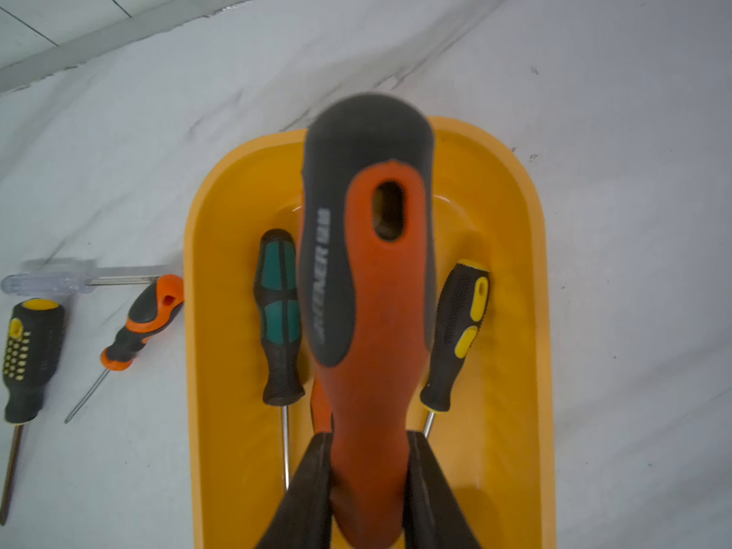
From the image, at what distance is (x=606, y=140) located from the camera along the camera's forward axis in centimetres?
17.5

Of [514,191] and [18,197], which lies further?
[18,197]

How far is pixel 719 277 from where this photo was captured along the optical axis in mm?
166

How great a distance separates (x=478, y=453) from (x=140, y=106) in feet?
1.071

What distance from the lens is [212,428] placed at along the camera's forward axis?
0.160 metres

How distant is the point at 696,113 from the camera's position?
16.8 cm

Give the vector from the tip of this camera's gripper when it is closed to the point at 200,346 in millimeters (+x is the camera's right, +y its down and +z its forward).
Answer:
(-84, -17, 60)

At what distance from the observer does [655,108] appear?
0.171m

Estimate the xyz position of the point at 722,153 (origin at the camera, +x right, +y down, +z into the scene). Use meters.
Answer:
(0.195, -0.061, 0.166)

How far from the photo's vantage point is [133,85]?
0.766 feet

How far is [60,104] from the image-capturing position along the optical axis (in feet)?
0.806

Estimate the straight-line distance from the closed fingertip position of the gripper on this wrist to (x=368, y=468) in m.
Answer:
0.028

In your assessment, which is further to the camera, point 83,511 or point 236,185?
point 83,511

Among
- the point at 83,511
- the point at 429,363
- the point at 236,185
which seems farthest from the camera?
the point at 83,511

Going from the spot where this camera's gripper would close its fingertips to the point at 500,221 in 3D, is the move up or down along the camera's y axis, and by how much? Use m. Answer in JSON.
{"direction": "up", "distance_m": 0.075}

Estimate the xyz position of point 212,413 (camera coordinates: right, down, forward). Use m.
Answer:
(-0.080, 0.067, 0.160)

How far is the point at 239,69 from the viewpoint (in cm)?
21.8

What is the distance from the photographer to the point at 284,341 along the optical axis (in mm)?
184

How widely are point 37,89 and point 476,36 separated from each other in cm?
33.8

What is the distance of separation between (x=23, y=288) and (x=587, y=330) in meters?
0.399

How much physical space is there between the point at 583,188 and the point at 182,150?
0.268m

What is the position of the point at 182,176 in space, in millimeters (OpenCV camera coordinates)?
(-134, -67, 226)

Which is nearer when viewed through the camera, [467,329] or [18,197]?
[467,329]

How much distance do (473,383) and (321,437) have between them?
0.126 m

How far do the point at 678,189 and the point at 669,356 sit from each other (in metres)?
0.087

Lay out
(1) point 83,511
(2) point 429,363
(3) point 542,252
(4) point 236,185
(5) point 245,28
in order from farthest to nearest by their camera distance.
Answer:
(1) point 83,511 > (5) point 245,28 > (2) point 429,363 > (4) point 236,185 > (3) point 542,252

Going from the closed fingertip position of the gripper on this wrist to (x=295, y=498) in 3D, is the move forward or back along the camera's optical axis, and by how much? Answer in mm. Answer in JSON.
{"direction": "back", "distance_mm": 28}
